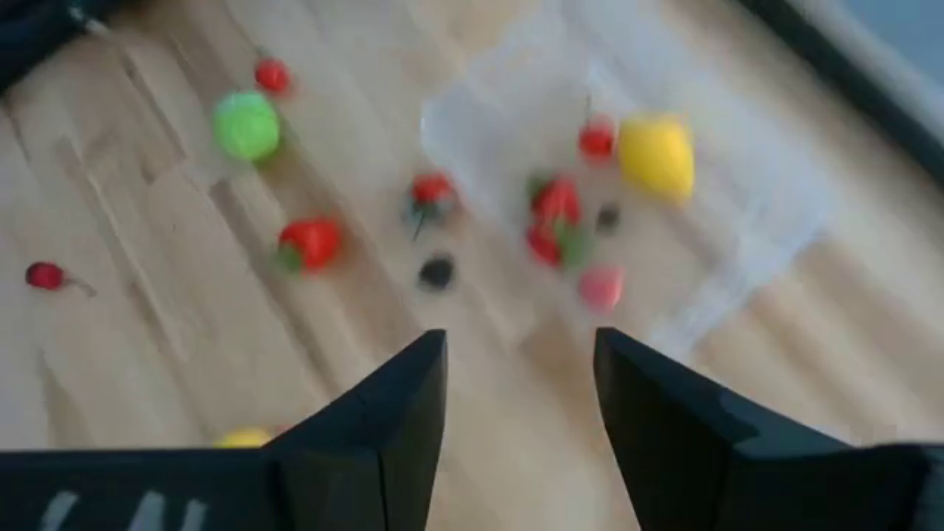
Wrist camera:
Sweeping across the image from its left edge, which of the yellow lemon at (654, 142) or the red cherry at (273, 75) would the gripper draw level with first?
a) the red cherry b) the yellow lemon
a

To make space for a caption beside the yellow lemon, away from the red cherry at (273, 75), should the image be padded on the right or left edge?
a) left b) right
b

